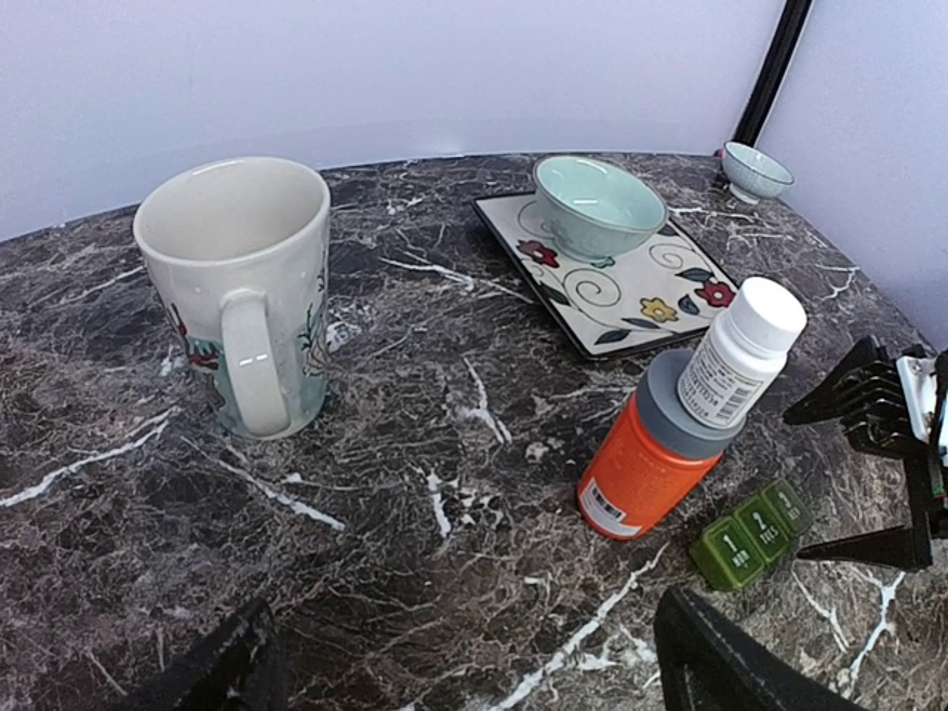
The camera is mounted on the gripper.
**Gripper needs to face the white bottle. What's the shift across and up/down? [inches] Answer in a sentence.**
To line the gripper up with the white bottle, it should move 3.8 inches to the right and 0.8 inches up.

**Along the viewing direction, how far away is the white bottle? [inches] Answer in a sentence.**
In camera coordinates, the white bottle has a depth of 6.5 inches.

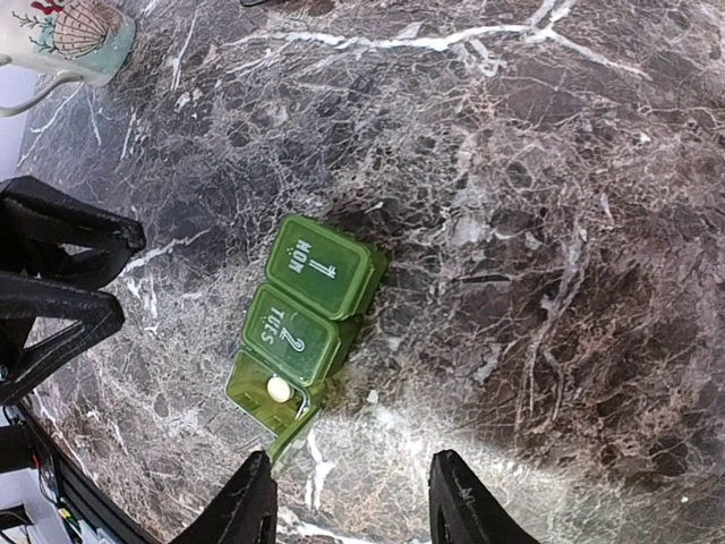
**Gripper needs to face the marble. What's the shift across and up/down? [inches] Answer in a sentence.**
To line the gripper up with the marble, it should move 2.5 inches to the right and 2.9 inches up.

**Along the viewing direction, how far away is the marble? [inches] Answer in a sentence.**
In camera coordinates, the marble has a depth of 5.1 inches.

